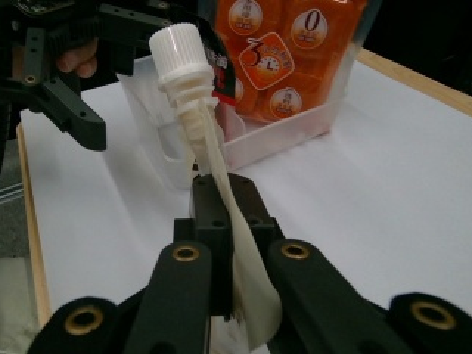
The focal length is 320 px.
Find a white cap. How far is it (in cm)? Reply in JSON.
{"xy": [176, 47], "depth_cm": 9.5}
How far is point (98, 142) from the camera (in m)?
0.17
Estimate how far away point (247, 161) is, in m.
0.35
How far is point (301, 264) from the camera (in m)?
0.07
